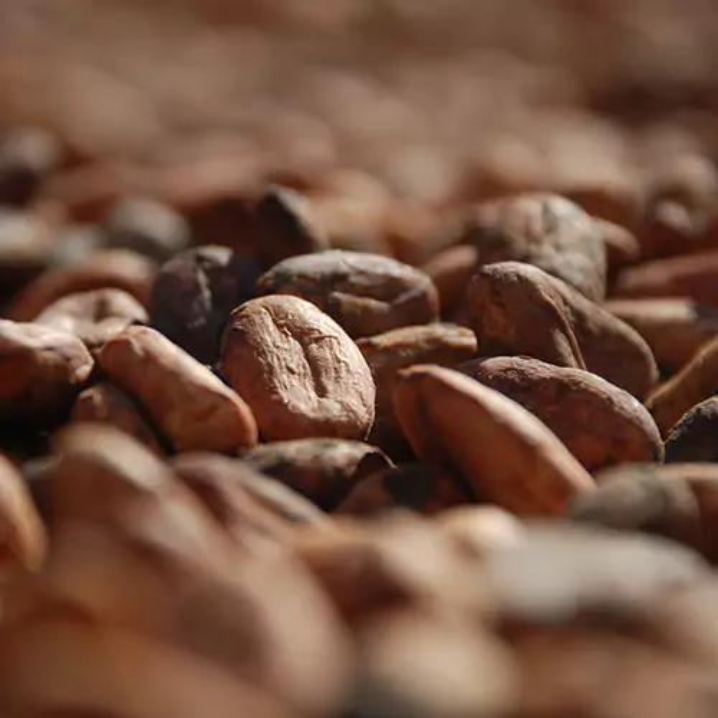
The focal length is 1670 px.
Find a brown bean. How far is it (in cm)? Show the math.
Pixel: (585, 576)
Edges: (487, 582), (708, 567)
Apparent span = sqrt((708 - 487)**2 + (582 - 567)**2) = 222 px
Physical span ~ 2.0 cm
Distance from the camera = focal length * physical span / apparent span = 1670 * 2.0 / 222 = 15.0 cm
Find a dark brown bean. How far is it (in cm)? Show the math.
Pixel: (576, 408)
Edges: (476, 359), (662, 454)
Apparent span = sqrt((662 - 476)**2 + (454 - 359)**2) = 209 px
Physical span ~ 2.4 cm
Distance from the camera = focal length * physical span / apparent span = 1670 * 2.4 / 209 = 19.2 cm
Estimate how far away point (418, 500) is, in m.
0.179
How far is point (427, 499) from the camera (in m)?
0.179
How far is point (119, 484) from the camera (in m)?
0.158
